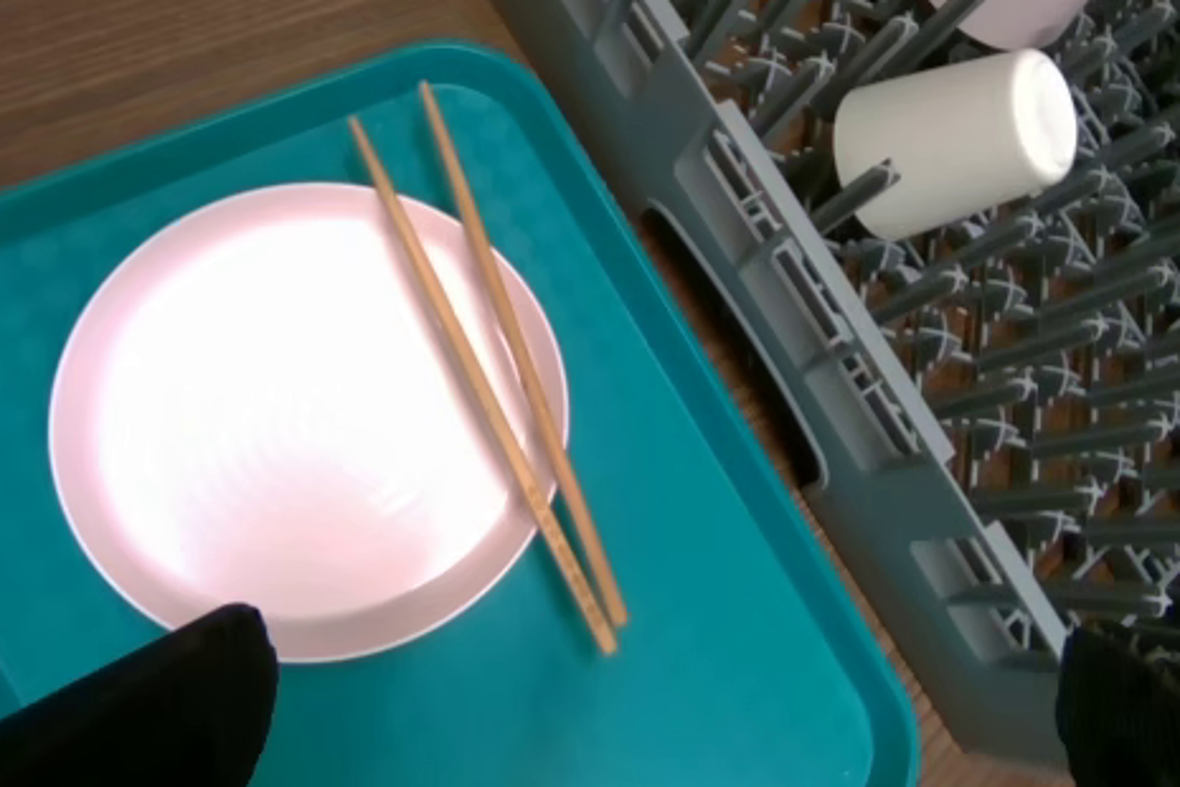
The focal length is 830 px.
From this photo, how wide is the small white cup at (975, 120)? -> 2.4 inches
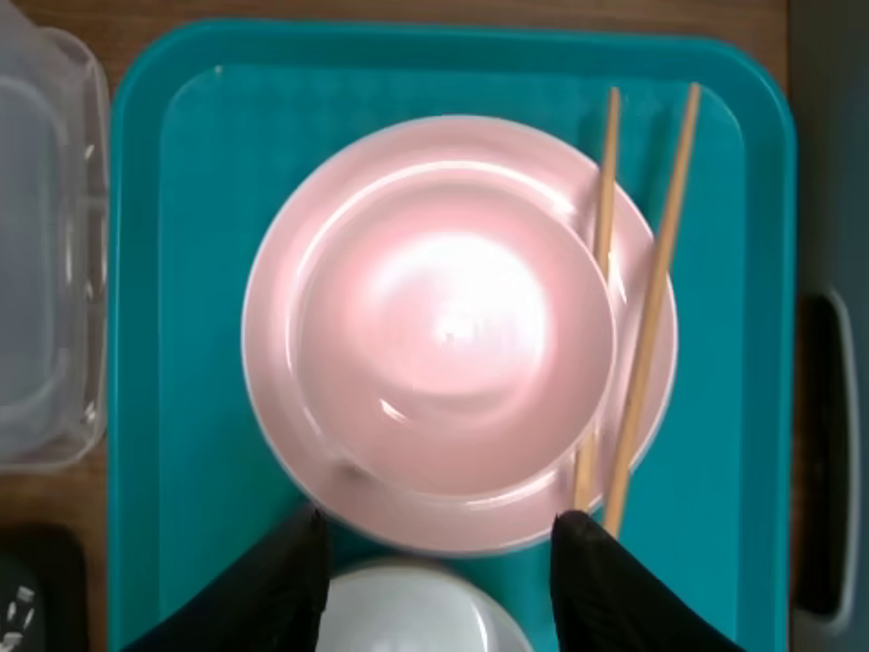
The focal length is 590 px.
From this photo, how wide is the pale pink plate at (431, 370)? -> 6.6 inches
